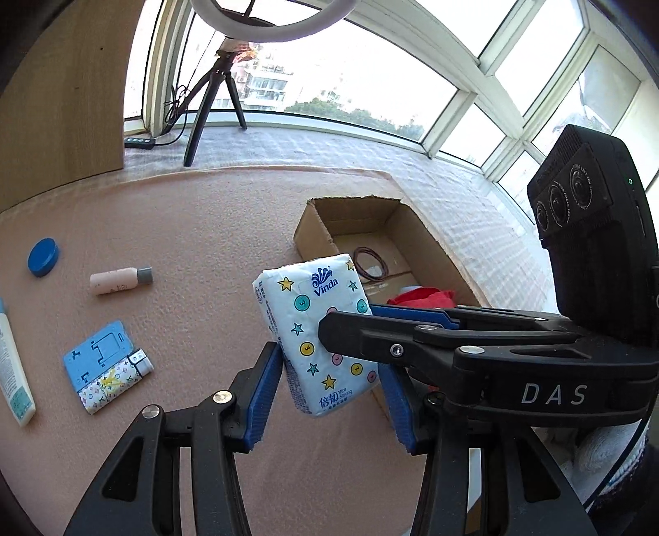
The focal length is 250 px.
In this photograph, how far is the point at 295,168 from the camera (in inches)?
16.24

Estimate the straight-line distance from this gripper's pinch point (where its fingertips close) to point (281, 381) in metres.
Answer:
0.109

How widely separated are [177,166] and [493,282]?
66.0 cm

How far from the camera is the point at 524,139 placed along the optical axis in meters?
0.990

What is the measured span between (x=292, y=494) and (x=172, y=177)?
0.409 m

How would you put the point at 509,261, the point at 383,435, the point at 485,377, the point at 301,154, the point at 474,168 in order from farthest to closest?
the point at 474,168 > the point at 509,261 > the point at 301,154 > the point at 383,435 > the point at 485,377

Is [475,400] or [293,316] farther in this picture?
[293,316]

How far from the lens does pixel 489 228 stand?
69.1 centimetres

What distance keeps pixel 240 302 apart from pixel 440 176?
793 mm

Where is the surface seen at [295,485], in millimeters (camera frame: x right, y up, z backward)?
(-30, -172, -162)

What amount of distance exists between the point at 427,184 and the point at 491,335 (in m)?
0.686

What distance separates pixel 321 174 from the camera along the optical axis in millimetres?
437

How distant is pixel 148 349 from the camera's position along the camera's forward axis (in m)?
0.178

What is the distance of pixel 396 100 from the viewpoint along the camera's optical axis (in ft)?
2.041

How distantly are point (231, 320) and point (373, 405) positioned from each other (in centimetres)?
16.4

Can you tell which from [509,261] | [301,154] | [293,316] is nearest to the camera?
[293,316]

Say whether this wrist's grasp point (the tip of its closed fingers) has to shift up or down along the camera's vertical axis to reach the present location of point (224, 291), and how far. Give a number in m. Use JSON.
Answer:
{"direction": "up", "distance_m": 0.025}

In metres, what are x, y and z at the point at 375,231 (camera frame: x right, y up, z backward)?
(0.068, 0.077, -0.386)

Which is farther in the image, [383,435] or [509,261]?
[509,261]

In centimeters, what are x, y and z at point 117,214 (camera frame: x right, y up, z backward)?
(-27.0, 8.5, -22.8)

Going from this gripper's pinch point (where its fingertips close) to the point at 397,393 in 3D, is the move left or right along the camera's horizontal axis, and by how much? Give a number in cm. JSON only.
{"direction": "right", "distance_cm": 2.4}

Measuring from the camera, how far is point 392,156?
0.672 m

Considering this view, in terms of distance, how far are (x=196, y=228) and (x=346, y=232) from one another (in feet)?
0.658

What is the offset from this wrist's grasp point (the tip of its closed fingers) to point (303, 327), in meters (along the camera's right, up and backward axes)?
(-0.012, 0.014, 0.017)

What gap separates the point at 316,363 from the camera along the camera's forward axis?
0.114 m

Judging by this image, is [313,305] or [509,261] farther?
[509,261]

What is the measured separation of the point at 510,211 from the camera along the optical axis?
106.2 cm
